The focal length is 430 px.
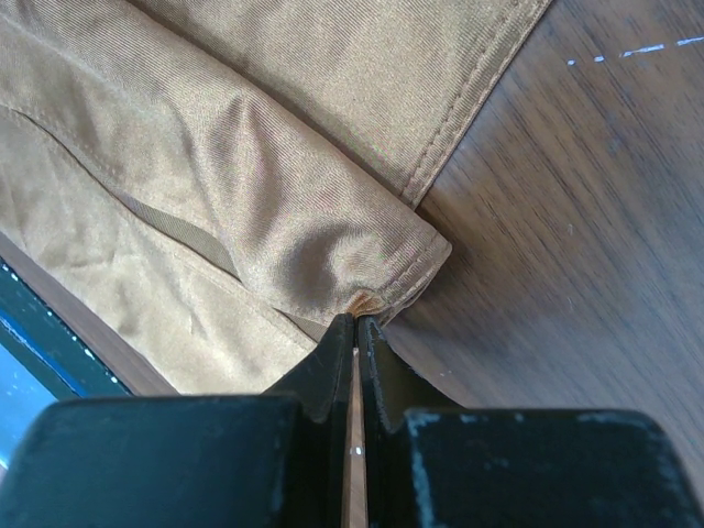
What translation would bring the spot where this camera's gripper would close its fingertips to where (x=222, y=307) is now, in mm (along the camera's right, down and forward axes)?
(-60, -2, 44)

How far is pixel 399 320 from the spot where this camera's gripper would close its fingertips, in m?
0.016

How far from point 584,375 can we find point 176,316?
180 millimetres

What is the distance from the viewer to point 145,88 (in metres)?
0.139

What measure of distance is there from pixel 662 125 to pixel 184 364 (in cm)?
22.0

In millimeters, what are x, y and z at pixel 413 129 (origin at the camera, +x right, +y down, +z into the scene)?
(14, -37, 114)

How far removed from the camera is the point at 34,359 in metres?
0.333

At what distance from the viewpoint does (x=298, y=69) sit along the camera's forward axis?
12.0 centimetres

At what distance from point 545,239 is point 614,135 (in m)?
0.030

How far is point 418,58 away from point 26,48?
0.154 metres

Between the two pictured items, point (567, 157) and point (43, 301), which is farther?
point (43, 301)

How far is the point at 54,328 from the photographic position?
0.961ft

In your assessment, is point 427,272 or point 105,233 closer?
point 427,272

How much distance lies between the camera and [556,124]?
0.100m

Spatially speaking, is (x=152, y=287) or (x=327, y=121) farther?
(x=152, y=287)

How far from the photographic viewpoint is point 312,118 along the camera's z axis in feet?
0.412

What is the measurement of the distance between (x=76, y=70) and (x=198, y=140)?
6.4 cm

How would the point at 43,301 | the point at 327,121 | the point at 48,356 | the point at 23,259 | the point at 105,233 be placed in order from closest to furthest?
the point at 327,121
the point at 105,233
the point at 23,259
the point at 43,301
the point at 48,356

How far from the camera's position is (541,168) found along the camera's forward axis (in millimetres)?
106

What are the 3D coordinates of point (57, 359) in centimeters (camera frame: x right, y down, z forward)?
(-22.6, 6.6, 31.9)

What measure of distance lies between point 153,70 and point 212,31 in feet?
0.080

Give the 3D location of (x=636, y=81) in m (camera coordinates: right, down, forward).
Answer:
(0.057, -0.039, 0.089)

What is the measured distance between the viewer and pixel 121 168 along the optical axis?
17.5 centimetres

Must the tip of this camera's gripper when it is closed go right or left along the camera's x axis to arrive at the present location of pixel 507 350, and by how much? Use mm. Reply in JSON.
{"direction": "right", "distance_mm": 49}

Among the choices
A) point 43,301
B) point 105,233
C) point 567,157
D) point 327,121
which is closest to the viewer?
point 567,157

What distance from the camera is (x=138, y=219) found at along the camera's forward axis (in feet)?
0.620

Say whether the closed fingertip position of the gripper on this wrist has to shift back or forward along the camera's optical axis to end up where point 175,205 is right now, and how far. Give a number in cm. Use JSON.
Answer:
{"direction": "forward", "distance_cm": 2.3}
